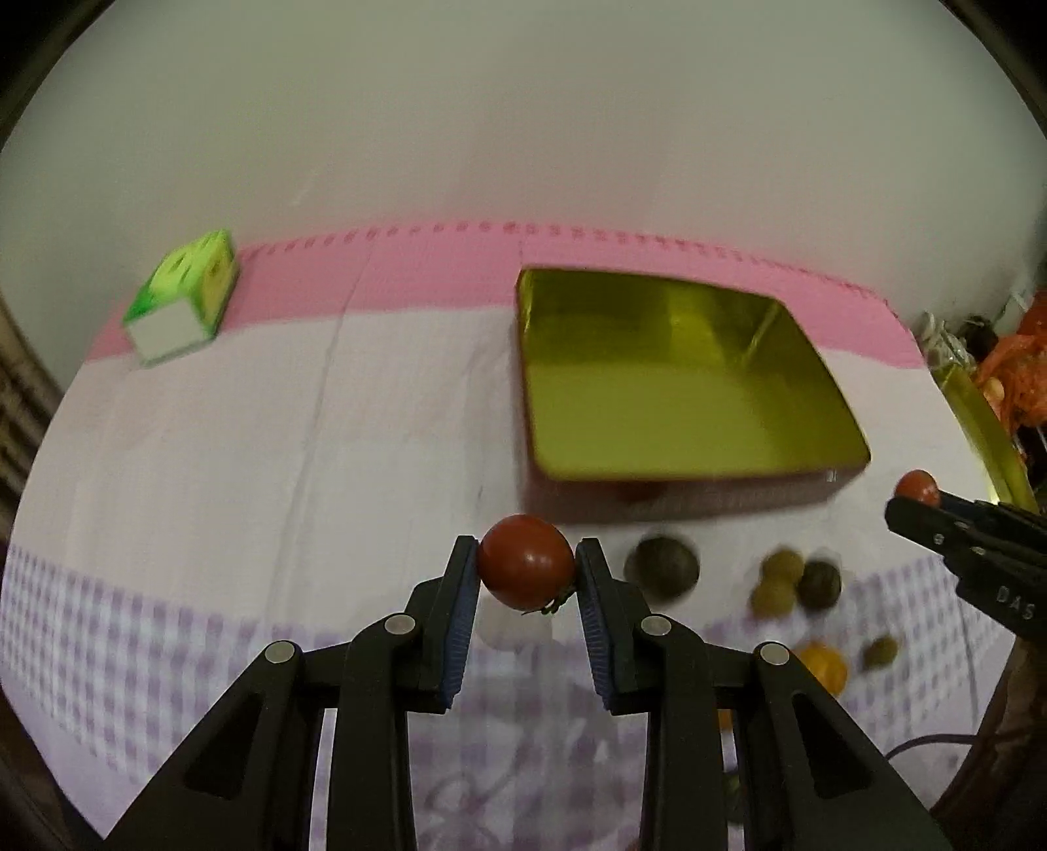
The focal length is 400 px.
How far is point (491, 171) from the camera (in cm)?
34.2
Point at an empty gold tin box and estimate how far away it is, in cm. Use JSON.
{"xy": [681, 399], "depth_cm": 26.9}
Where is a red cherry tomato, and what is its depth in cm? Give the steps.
Pixel: (525, 560)
Edge pixels: (496, 599), (557, 530)
Apparent size = sqrt((557 - 496)^2 + (599 - 530)^2) = 92 px
Physical size ≈ 2.6 cm
Distance = focal length * physical size / apparent size = 400 * 2.6 / 92 = 11.3 cm
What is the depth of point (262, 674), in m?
0.054
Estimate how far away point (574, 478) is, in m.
0.168
